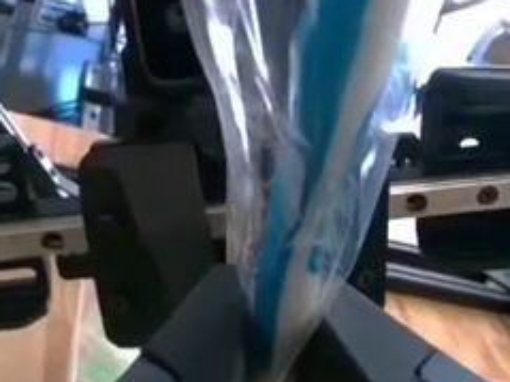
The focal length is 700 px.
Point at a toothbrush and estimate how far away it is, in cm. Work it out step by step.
Position in the image: (344, 50)
Opposite edges: (295, 74), (380, 94)
Size in pixels = sqrt((380 - 295)^2 + (94 - 74)^2) = 87 px
Physical size: about 1.1 cm
Depth = focal length * physical size / size in pixels = 700 * 1.1 / 87 = 8.9 cm
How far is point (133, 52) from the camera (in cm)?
19.4
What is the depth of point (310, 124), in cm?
8.7
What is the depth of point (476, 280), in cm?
76.1
